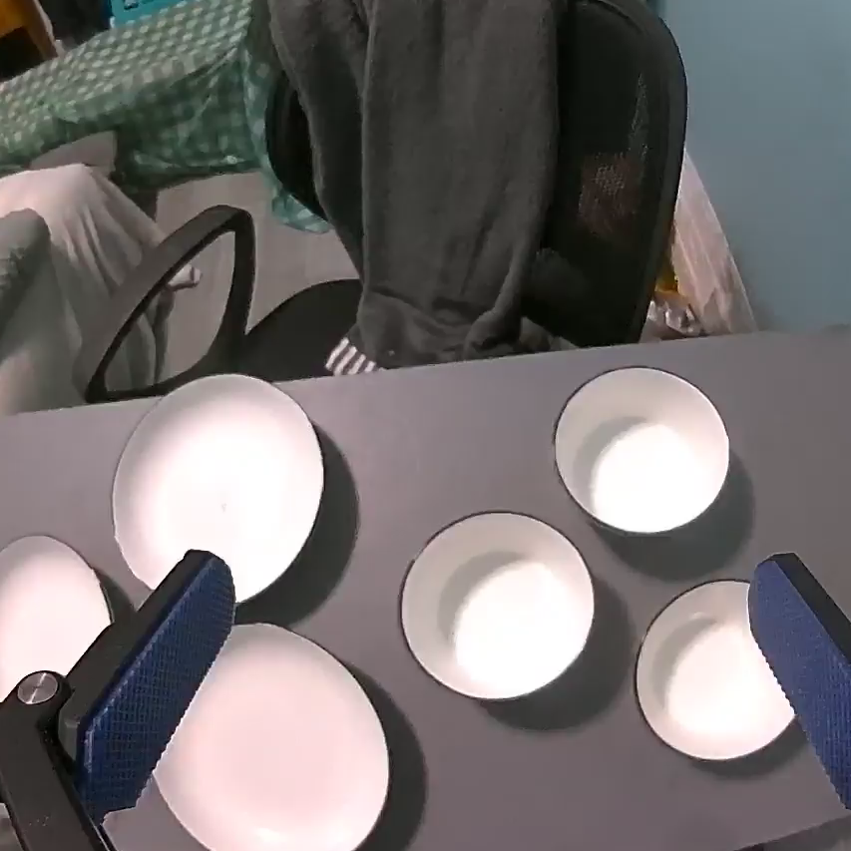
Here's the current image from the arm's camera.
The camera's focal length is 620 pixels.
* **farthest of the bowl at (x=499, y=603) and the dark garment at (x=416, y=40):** the dark garment
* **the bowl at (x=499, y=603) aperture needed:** 10.8 cm
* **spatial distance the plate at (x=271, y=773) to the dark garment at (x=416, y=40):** 54.9 cm
